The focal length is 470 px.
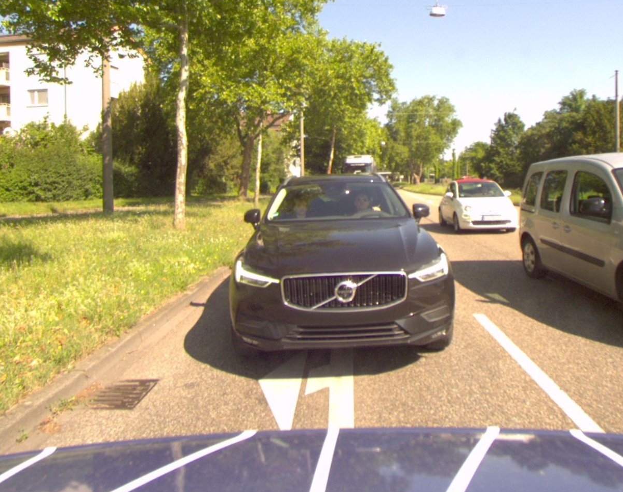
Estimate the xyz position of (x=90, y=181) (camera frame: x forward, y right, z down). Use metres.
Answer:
(31.02, -14.17, -4.27)

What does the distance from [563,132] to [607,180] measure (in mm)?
52691

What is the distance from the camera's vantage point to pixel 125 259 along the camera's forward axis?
31.3 feet

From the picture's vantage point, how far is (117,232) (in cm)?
1301

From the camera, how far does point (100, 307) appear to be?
5883 mm

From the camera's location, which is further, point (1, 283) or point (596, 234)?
point (1, 283)

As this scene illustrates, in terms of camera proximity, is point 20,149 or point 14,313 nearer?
point 14,313

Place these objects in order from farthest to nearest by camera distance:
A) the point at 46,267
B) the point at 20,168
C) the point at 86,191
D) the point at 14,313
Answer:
the point at 86,191
the point at 20,168
the point at 46,267
the point at 14,313

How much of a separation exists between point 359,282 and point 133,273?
18.7 ft

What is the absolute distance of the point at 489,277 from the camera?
307 inches

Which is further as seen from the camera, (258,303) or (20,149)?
(20,149)

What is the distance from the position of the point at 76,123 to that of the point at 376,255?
3873 cm

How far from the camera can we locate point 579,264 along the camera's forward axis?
5287mm

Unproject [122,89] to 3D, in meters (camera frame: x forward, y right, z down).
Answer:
(41.43, -16.61, -14.03)

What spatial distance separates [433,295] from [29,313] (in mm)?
4555

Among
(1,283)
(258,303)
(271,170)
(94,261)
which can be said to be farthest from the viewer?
(271,170)

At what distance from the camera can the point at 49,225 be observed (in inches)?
607

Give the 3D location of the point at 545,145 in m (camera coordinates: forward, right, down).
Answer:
(51.69, 26.91, -11.51)

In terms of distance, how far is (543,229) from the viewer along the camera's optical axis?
626 cm

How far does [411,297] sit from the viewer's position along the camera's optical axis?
11.3 feet

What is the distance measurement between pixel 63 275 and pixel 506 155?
258 ft

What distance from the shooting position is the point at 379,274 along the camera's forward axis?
361 centimetres

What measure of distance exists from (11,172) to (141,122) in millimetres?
11319
